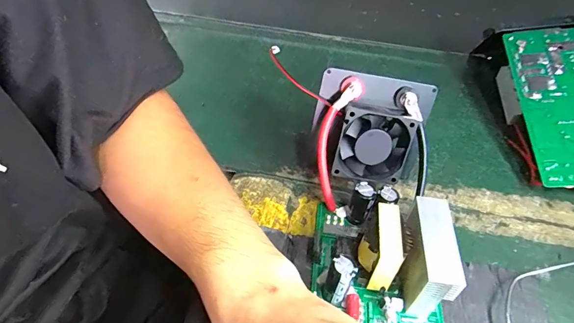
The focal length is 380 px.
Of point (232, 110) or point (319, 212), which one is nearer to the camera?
point (319, 212)

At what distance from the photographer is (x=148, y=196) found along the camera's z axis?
0.266 m

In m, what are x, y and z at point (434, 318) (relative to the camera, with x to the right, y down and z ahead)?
(0.106, 0.113, 0.275)

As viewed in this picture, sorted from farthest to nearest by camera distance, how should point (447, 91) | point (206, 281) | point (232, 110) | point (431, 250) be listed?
point (447, 91) > point (232, 110) > point (431, 250) > point (206, 281)

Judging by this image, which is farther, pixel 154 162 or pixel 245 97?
pixel 245 97

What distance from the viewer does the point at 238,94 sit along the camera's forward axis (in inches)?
17.44

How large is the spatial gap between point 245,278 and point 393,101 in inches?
7.71

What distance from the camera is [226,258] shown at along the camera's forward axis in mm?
225

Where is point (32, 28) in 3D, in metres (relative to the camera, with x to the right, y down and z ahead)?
(-0.115, -0.060, 0.173)

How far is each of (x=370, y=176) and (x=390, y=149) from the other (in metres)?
0.029

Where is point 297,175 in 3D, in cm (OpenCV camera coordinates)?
(1.0, 1.4, 36.7)

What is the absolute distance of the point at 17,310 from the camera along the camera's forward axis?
276 mm

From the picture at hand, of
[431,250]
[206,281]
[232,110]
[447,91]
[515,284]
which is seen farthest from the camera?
[447,91]

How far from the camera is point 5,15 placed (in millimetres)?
161

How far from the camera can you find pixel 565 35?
420 mm

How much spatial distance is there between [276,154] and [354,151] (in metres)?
0.095

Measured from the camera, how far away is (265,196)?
34.6cm

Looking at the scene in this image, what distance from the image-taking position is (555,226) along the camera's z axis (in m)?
0.344

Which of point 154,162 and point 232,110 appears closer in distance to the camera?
point 154,162

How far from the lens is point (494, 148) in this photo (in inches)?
16.12

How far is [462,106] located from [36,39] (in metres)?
0.428

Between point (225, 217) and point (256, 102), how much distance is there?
0.693ft

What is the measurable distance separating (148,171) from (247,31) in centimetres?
33.6
